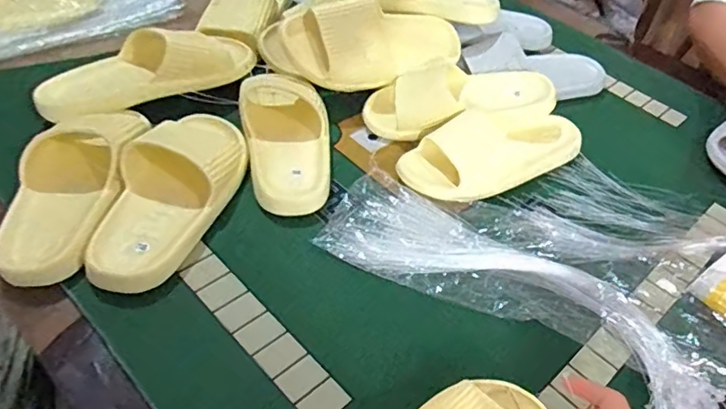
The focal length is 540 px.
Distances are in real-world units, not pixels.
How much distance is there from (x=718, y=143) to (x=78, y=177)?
0.80 meters

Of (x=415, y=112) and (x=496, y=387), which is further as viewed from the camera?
(x=415, y=112)

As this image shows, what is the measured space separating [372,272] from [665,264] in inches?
11.64

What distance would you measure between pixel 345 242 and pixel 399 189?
9.8 cm

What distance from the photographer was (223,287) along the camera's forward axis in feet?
1.77

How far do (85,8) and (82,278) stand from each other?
475 millimetres

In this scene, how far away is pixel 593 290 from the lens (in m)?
0.50

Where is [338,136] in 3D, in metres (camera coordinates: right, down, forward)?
(-0.028, -0.087, 0.725)

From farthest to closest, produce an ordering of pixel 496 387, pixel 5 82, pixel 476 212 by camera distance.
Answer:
pixel 5 82
pixel 476 212
pixel 496 387

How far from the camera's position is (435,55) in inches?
30.22

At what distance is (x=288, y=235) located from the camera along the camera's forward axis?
585 mm

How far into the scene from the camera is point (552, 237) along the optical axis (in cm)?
57.3

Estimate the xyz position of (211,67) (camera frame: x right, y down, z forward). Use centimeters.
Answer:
(-18.4, -16.8, 72.2)

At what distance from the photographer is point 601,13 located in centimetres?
242.8

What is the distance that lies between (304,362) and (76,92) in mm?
429

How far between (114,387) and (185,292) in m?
0.10

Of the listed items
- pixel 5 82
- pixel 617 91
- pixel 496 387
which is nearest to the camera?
pixel 496 387

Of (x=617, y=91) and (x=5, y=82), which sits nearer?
(x=5, y=82)

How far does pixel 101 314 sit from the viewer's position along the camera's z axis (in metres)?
0.51

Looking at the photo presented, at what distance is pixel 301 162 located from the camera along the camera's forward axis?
64.4 centimetres

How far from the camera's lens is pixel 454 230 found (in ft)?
1.87

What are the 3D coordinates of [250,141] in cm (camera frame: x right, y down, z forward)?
(-12.6, -7.0, 65.2)

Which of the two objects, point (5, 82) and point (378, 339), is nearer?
point (378, 339)
